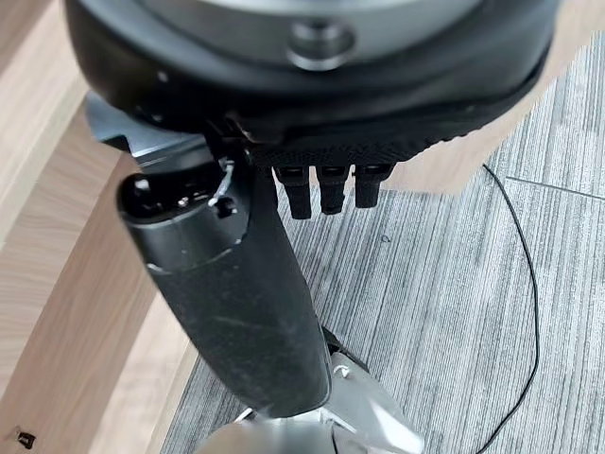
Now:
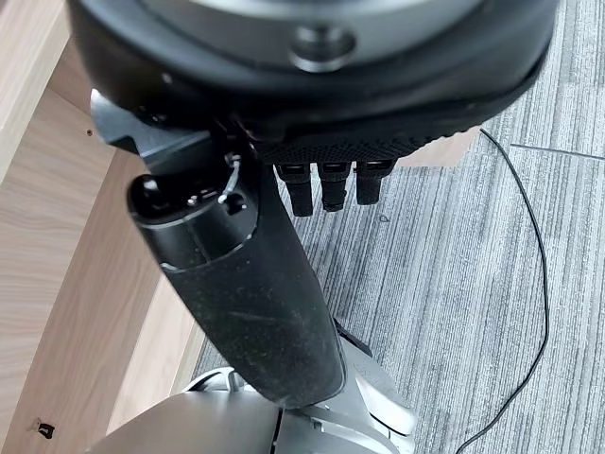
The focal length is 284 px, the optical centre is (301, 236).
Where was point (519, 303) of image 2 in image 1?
[511, 328]
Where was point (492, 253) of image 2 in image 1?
[487, 279]
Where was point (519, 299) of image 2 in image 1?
[511, 324]
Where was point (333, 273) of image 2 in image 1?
[334, 290]
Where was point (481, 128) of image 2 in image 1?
[480, 160]
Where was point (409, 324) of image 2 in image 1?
[407, 344]
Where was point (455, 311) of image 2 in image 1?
[451, 333]
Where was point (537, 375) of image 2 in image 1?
[527, 399]
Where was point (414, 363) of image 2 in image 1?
[410, 383]
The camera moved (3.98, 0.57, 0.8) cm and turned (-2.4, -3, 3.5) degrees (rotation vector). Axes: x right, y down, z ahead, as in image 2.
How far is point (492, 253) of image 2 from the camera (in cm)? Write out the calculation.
Match in image 1: (487, 279)
Lens distortion: small
Corrected for the turn = (487, 279) rotated by (2.4, 3, -3.5) degrees = (510, 256)
Disparity in x = 510 - 492 = 18 px
Pixels from centre = 510 - 301 = 209 px
Depth = (focal length · move right - pixels from centre · move ahead) / disparity = (284 · 3.98 - 209 · 0.8) / 18 = (1130.32 - 167.2) / 18 = 963.12 / 18 = 53.5 cm
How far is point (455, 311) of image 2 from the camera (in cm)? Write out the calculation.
Match in image 1: (451, 333)
Lens distortion: small
Corrected for the turn = (451, 333) rotated by (2.4, 3, -3.5) degrees = (474, 313)
Disparity in x = 474 - 455 = 19 px
Pixels from centre = 474 - 301 = 173 px
Depth = (focal length · move right - pixels from centre · move ahead) / disparity = (284 · 3.98 - 173 · 0.8) / 19 = (1130.32 - 138.4) / 19 = 991.92 / 19 = 52.2 cm
